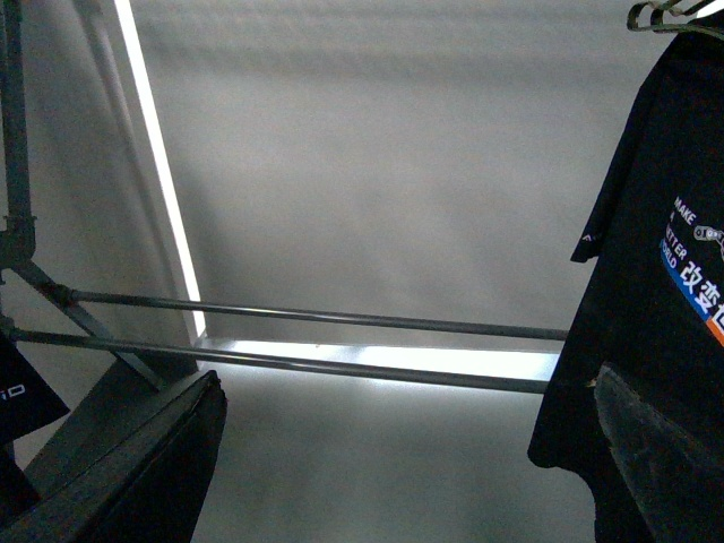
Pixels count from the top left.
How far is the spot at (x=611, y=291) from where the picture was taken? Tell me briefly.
The camera is 641 mm from the spot at (x=611, y=291).
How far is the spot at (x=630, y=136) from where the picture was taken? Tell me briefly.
The camera is 592 mm from the spot at (x=630, y=136).
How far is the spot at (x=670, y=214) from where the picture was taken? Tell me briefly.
The camera is 566 mm from the spot at (x=670, y=214).
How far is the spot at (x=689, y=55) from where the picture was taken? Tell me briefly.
The camera is 518 mm from the spot at (x=689, y=55).
